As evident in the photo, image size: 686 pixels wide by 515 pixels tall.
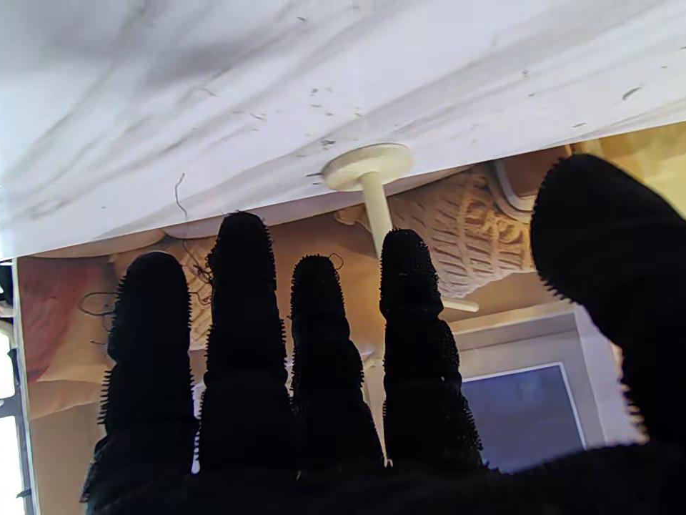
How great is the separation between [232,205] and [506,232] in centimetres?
36.1

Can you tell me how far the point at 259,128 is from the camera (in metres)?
0.274

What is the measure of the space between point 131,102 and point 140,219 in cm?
22.3

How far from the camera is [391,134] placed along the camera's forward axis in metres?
0.334

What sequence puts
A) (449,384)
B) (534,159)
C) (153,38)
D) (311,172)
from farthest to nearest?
(534,159) > (311,172) > (153,38) > (449,384)

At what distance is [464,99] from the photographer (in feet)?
0.973

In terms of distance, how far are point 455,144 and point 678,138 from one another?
0.377m

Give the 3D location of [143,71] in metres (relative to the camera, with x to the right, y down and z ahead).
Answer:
(-0.100, -0.093, 0.193)

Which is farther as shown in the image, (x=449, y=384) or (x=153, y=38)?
(x=153, y=38)

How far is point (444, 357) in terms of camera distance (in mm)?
114

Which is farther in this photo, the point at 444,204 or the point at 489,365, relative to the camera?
the point at 444,204

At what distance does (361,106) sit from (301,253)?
12.66 inches

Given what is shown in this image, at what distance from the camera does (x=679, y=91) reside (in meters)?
0.373

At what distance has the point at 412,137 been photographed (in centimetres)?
34.7

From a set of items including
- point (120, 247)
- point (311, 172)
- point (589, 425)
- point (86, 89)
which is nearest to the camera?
point (86, 89)

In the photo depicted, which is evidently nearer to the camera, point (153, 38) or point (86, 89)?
point (153, 38)

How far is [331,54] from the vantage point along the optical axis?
212 mm

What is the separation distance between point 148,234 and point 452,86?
1.602 ft

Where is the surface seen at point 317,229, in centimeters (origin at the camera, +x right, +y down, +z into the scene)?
(-3.7, -4.0, 57.4)

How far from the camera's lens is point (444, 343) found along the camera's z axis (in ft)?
0.381

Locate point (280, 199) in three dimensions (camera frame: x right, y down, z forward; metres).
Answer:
(-0.070, -0.066, 0.438)

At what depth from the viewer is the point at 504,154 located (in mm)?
450

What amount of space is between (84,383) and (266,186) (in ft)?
1.544
